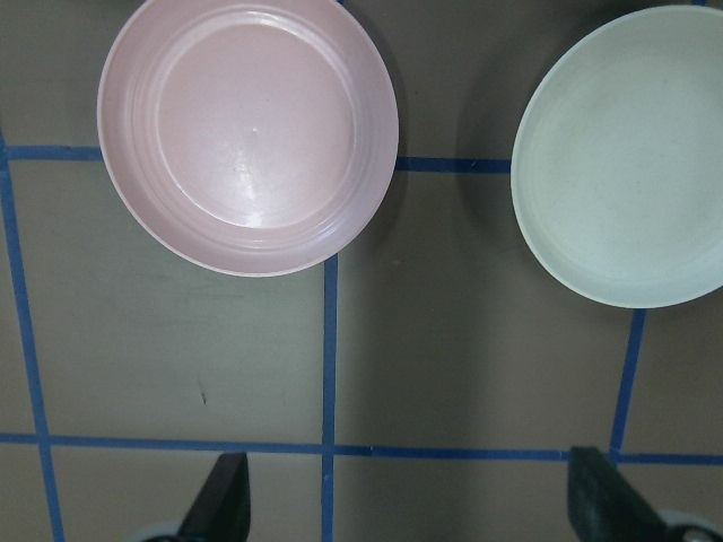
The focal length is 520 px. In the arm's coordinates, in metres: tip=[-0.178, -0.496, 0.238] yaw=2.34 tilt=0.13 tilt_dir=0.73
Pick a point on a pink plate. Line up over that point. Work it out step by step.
Pink plate: at (250, 124)
Spot straight below the gripper: (384, 270)
Gap right in the picture ≈ -0.092 m
Gap up in the picture ≈ 0.109 m
Picture right, in the arm's axes = (cos(yaw), sin(yaw)) = (cos(2.34), sin(2.34)) = (-0.696, 0.718)
Picture up, in the arm's axes = (-sin(yaw), cos(yaw)) = (-0.718, -0.696)
Move = gap right × picture right + gap up × picture up = -0.092 × (-0.696, 0.718) + 0.109 × (-0.718, -0.696) = (-0.014, -0.142) m
Goal = tip + move = (-0.178, -0.496) + (-0.014, -0.142) = (-0.192, -0.638) m
Distance to move = √((-0.014)² + (-0.142)²) = 0.143 m
Lined up already (within 0.02 m)? 0.143 ≥ 0.02, so no
